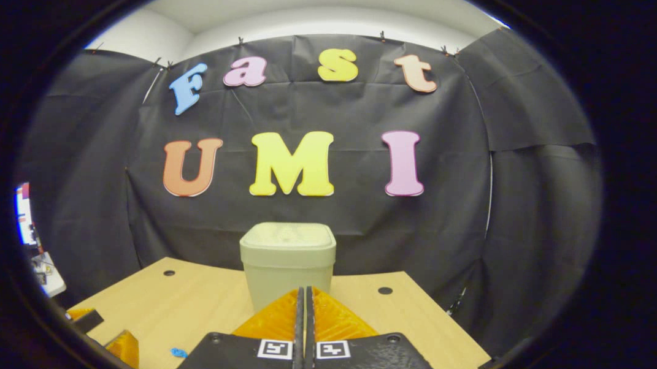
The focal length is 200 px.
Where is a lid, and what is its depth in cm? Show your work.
Pixel: (288, 236)
Edge pixels: (240, 243), (335, 246)
Apparent span = √((335 − 240)² + (246 − 243)²) = 95 px
Physical span ≈ 19.0 cm
Depth = focal length × physical span ÷ apparent span = 200 × 19.0 ÷ 95 = 40.0 cm
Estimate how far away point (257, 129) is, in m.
0.770
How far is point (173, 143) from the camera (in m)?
0.726
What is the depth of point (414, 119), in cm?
66.1
